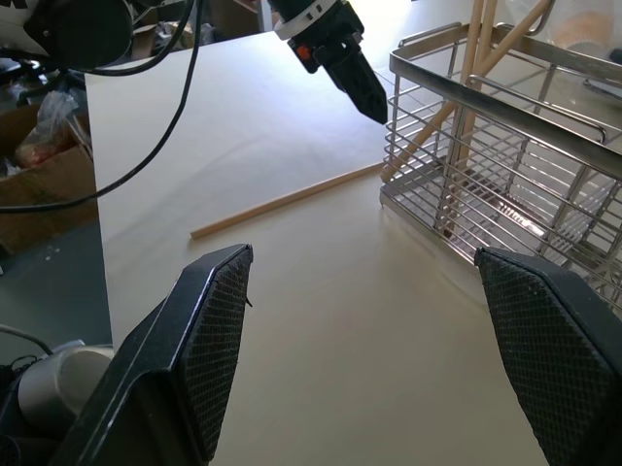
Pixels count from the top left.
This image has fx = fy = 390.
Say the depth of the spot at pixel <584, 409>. 6.0 centimeters
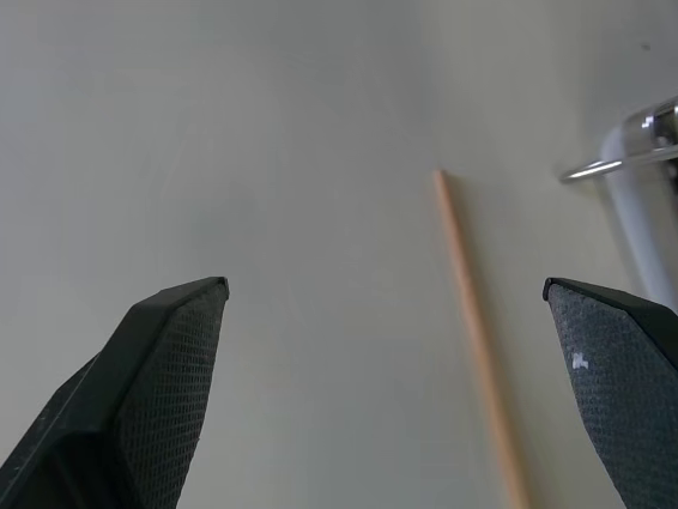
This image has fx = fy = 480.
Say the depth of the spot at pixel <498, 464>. 15.7 centimeters
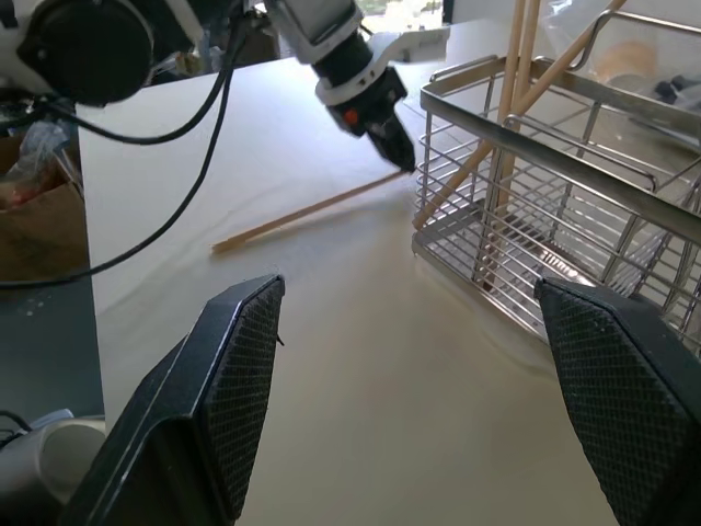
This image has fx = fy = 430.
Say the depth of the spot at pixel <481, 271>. 32.0 centimeters
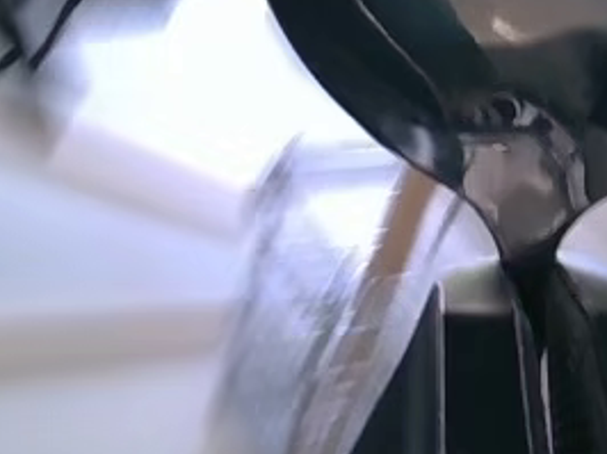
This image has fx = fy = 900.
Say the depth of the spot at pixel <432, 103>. 9.7 centimeters
